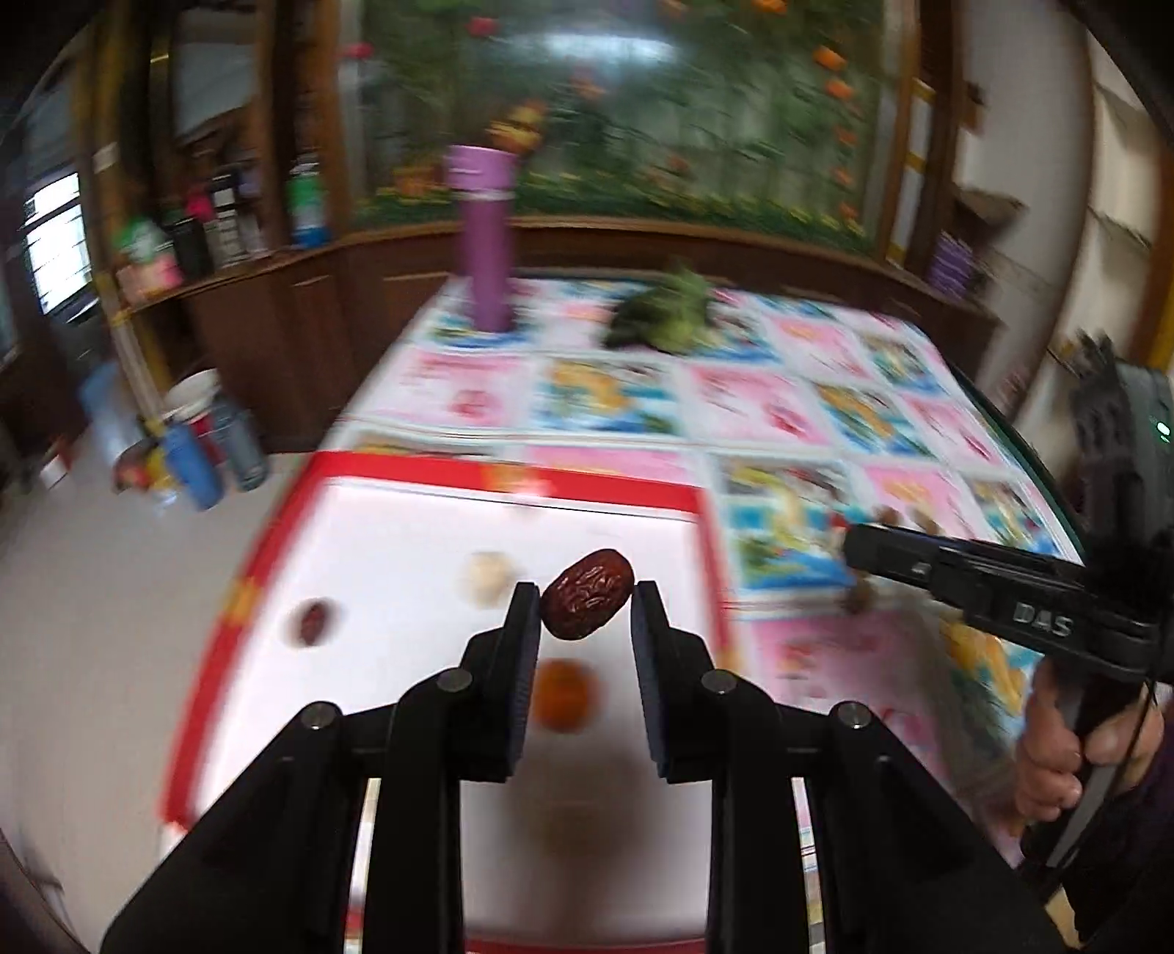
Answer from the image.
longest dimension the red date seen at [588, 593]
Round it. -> 0.03 meters
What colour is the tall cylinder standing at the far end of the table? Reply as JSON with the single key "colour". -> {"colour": "purple"}
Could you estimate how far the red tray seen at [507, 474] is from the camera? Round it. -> 0.27 meters
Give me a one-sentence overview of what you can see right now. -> A wrinkled, oval, dark red item is between two black gripper jaws above a white board with a red border, on a table with a colourful patterned cover, while a hand holds another black gripper on the right.
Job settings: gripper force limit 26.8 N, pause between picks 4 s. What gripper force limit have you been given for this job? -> 26.8 N
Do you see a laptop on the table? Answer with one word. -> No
